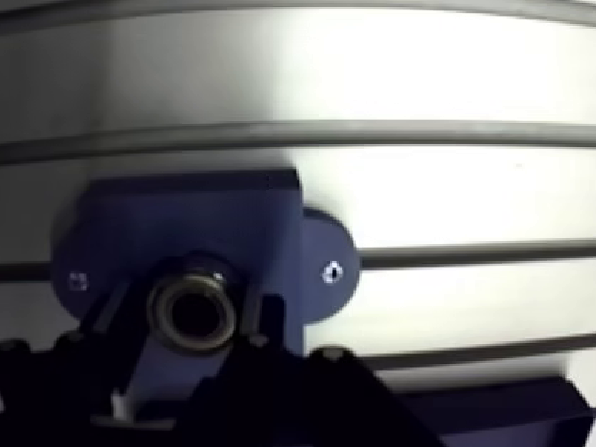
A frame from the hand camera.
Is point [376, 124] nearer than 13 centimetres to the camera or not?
nope
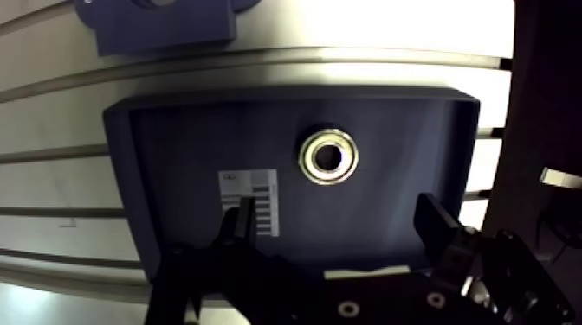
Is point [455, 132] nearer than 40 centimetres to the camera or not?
yep
